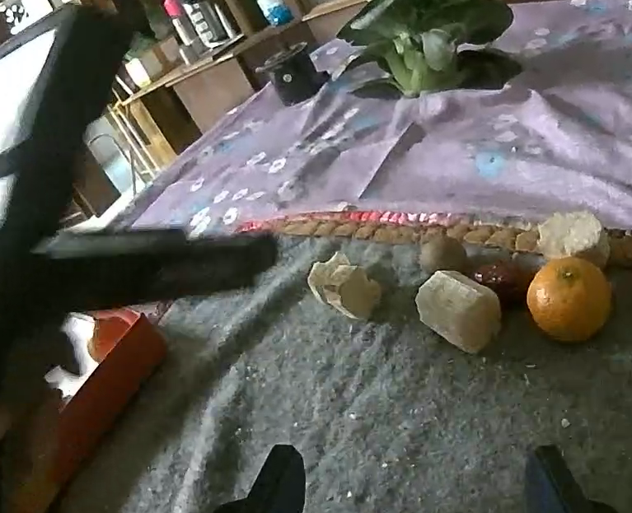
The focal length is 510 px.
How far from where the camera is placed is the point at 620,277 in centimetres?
18.8

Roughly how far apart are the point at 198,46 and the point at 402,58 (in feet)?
5.285

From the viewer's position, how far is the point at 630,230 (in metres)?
0.202

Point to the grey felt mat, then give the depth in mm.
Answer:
[443,444], 174 mm

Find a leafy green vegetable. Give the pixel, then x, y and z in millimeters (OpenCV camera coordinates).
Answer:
[426, 33], at (82, -185, 381)

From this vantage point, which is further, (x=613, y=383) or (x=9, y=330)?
(x=613, y=383)

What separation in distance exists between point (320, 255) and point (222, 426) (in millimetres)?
114

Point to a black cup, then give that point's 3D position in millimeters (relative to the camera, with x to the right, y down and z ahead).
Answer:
(292, 74), at (-36, -225, 601)

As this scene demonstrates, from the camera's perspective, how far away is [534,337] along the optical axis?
189 mm

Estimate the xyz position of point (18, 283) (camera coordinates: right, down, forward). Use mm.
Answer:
(-81, 4, 121)

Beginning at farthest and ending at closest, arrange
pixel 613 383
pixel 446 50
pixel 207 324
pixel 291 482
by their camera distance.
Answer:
pixel 446 50
pixel 207 324
pixel 613 383
pixel 291 482

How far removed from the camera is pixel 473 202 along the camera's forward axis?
0.895 ft

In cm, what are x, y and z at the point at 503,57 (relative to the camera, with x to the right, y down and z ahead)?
(16.3, -18.9, 42.0)

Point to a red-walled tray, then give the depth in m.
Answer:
(114, 380), 0.280 m

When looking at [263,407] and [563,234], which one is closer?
[563,234]

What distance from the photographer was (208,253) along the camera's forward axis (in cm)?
16.5

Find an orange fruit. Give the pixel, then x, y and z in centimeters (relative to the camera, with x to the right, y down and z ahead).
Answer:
(101, 337), at (-14.0, 4.7, 30.7)

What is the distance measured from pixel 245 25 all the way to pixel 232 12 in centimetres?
7.1

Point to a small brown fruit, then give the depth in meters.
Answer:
(443, 255), 0.225 meters

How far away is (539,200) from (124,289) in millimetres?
210

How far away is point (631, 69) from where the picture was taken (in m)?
0.334

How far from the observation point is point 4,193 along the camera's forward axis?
0.119 meters

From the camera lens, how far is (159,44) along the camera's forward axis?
2008 millimetres
